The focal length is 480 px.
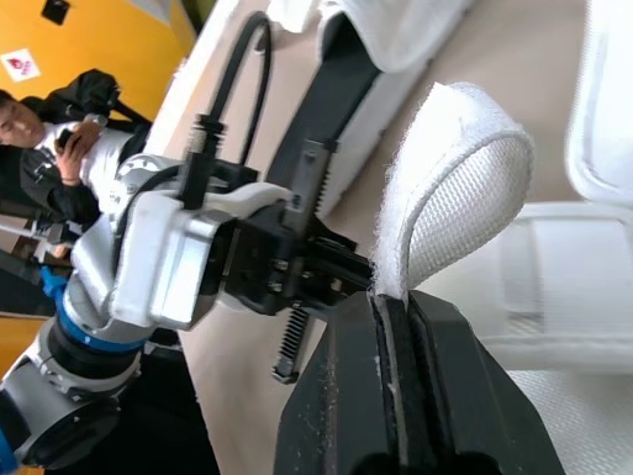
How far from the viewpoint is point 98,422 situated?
339 millimetres

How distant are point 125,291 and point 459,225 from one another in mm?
121

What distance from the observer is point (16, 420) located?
0.319 m

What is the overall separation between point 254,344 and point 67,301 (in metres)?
0.124

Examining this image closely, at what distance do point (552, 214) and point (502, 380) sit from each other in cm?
7.7

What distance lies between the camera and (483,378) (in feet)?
0.209

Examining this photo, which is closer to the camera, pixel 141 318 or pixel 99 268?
pixel 141 318

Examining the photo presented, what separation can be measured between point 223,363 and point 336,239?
0.625 feet

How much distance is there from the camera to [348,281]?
8.33 inches

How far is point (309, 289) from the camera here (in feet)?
0.702

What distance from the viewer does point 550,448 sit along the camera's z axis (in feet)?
0.192

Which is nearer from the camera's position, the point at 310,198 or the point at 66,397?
the point at 310,198

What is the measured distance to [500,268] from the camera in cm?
11.7

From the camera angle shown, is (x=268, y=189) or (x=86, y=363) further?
(x=86, y=363)

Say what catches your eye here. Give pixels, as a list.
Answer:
- seated person (25,135)

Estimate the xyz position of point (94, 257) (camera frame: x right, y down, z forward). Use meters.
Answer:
(-0.133, 0.012, 0.300)

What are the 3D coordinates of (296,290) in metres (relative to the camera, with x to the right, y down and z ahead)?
(-0.008, 0.023, 0.211)

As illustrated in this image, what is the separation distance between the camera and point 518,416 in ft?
0.201
